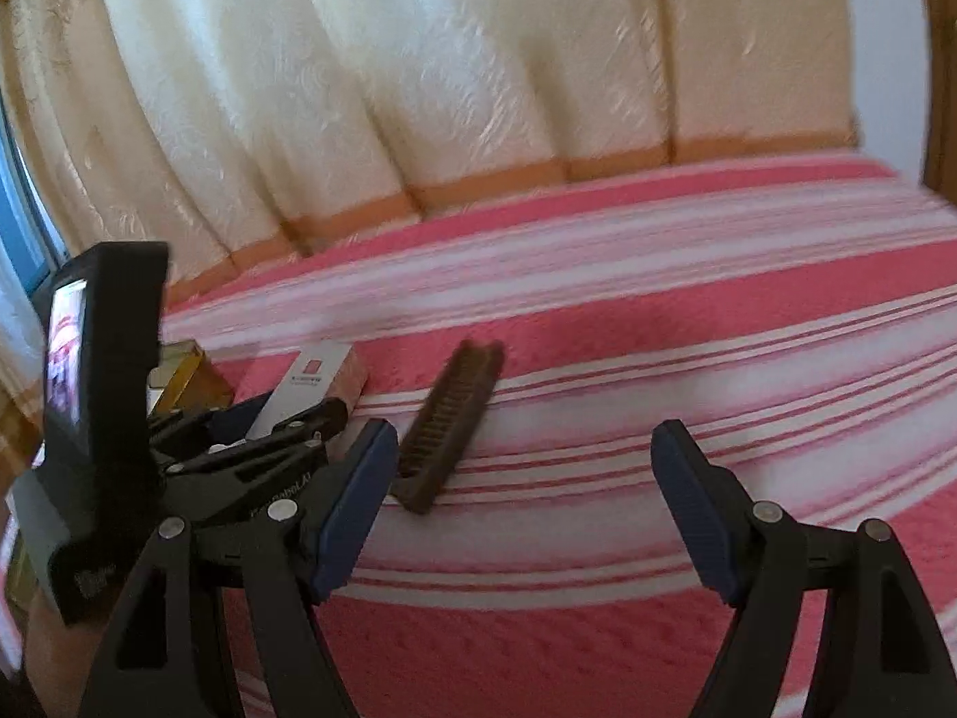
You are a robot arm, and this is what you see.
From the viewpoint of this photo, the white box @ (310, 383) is 21 centimetres away.
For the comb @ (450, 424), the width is 3 centimetres.
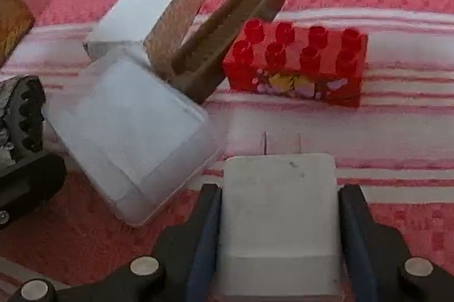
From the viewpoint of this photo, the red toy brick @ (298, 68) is 16 centimetres away.
